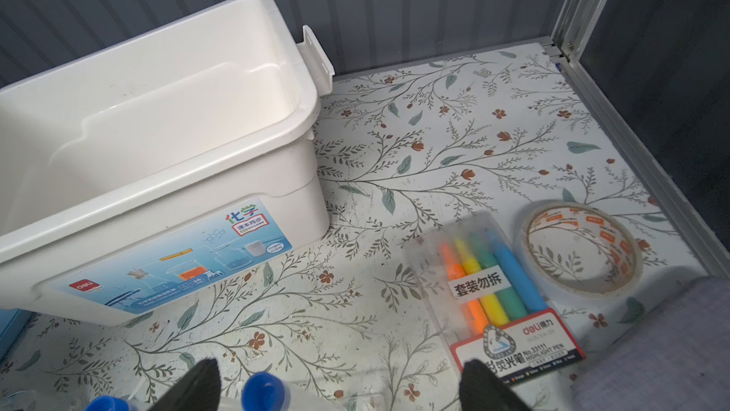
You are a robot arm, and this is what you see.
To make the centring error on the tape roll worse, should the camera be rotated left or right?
left
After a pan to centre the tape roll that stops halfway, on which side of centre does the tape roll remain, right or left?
right
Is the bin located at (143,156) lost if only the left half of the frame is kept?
no
